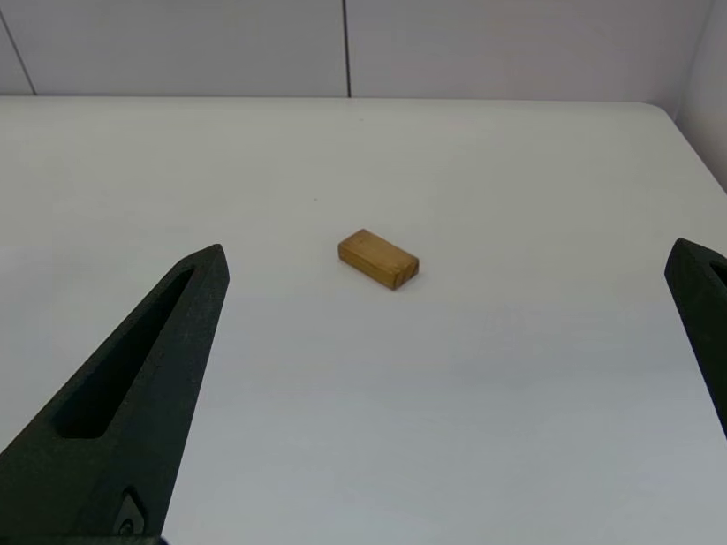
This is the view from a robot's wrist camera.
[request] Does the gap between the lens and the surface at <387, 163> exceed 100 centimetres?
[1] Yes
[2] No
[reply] 2
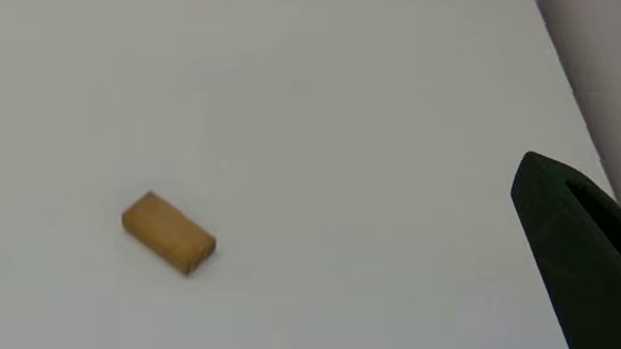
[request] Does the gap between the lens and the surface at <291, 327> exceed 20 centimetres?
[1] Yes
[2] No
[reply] 1
